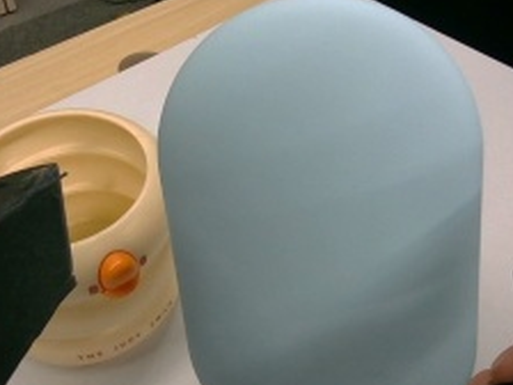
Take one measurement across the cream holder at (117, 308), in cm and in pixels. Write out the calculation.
True size ≈ 12.6 cm
Opposite edges: (17, 124), (147, 337)
Apparent size = √((147 - 17)² + (337 - 124)²) = 250 px
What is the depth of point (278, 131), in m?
0.101
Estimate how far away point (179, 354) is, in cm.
27.0
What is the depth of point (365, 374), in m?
0.112
